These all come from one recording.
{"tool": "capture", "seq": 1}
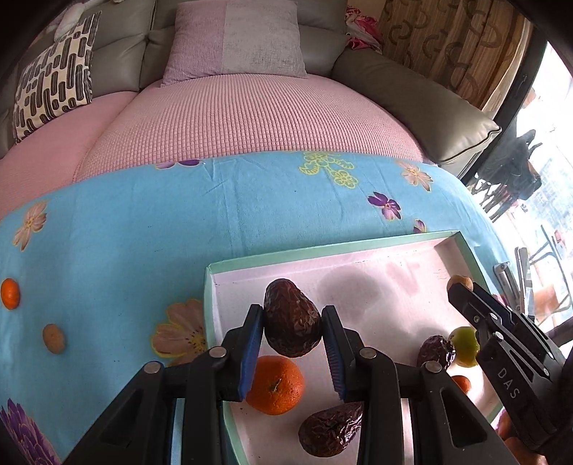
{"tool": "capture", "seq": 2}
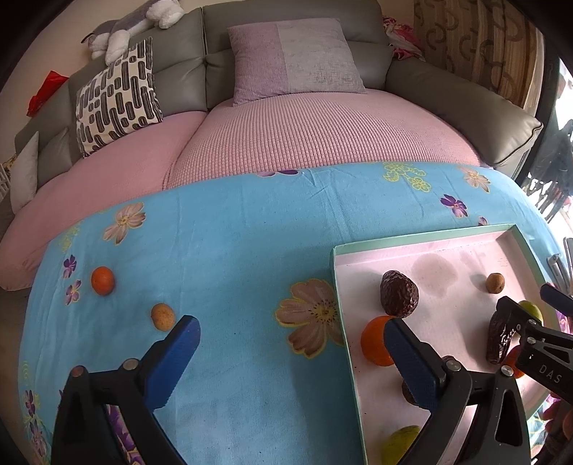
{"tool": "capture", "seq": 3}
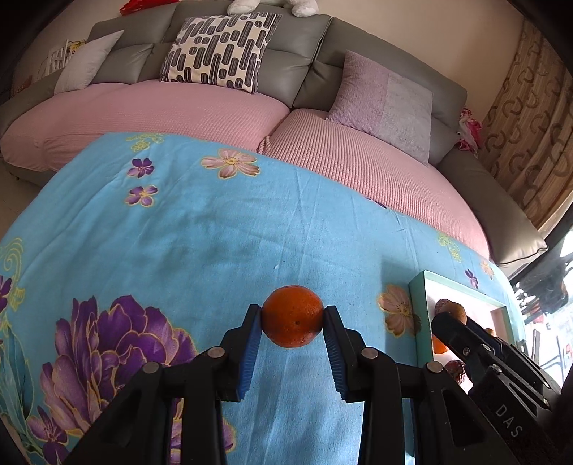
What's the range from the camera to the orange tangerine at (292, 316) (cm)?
10.5 cm

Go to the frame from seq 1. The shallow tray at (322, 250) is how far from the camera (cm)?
16.8 cm

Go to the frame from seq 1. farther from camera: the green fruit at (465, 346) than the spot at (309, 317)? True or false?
true

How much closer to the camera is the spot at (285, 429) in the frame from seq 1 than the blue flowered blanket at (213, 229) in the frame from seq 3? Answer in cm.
12.2 cm

